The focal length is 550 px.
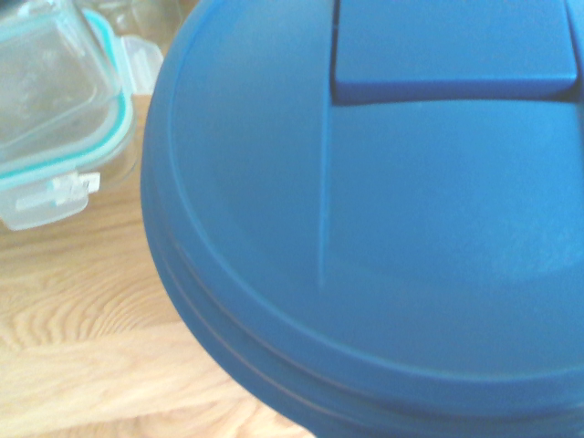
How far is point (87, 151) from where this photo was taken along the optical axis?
1.028 ft

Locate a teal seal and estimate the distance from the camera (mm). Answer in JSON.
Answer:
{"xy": [55, 119], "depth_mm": 322}

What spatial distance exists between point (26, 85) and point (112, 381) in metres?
0.18

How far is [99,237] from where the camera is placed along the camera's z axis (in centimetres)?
36.1

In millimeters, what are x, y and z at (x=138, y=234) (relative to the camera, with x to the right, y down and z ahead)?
(-101, 13, 362)

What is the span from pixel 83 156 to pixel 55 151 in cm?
1.5

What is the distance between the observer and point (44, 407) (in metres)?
0.32

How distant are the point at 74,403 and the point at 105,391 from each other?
18mm

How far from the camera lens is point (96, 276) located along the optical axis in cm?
35.0

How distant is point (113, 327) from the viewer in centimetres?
33.6

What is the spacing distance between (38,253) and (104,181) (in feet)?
0.20

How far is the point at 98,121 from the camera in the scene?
1.059 feet

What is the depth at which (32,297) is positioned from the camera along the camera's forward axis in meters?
0.34

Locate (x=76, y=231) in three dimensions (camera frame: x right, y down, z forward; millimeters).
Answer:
(-141, 11, 363)

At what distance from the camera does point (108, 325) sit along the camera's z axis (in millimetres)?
336
